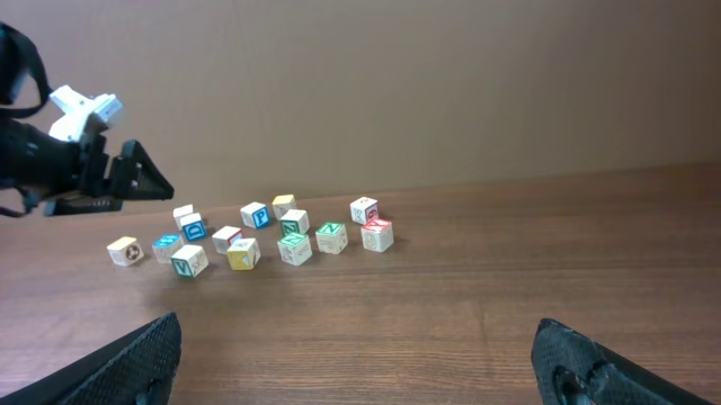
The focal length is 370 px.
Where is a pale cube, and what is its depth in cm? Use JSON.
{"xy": [294, 245], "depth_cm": 45.7}
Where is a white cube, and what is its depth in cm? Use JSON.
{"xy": [124, 249], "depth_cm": 51.7}
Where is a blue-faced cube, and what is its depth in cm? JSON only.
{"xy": [254, 213], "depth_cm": 56.6}
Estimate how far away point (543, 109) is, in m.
0.560
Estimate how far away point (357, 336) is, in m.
0.343
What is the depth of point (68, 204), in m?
0.372
